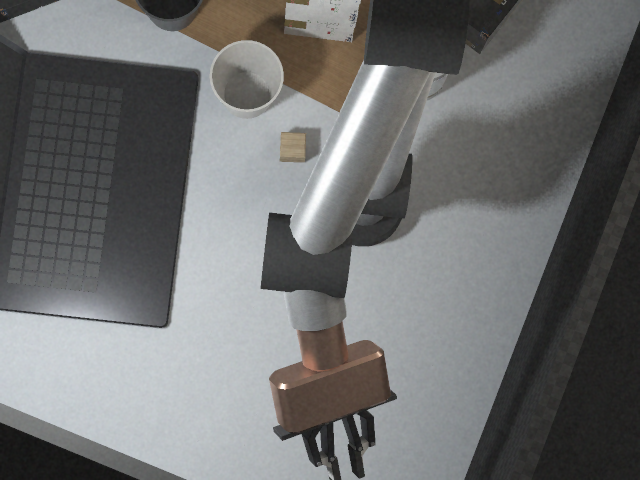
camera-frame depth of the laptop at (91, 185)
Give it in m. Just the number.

1.93

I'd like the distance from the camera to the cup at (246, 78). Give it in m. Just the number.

1.97

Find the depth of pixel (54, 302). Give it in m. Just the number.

1.90

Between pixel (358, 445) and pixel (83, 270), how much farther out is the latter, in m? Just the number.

0.30

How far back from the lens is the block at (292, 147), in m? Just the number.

1.93

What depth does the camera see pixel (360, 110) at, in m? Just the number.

1.40

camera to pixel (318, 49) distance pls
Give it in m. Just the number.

1.98

